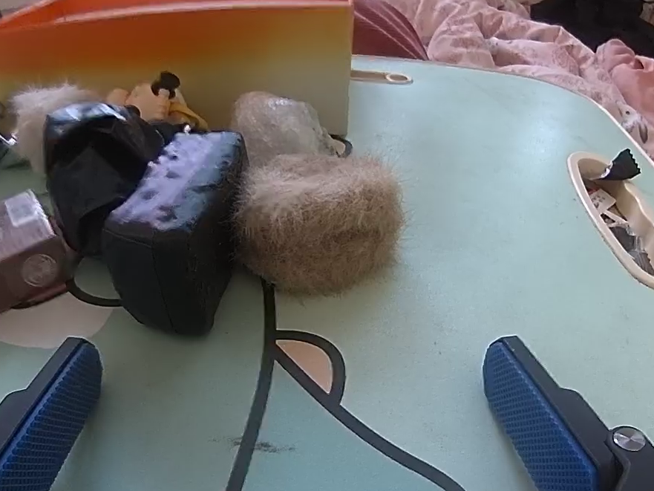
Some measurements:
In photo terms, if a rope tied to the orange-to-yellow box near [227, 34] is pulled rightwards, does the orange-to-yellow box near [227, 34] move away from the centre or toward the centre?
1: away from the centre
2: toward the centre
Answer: 2: toward the centre
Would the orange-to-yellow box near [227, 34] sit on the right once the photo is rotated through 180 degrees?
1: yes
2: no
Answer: 1: yes
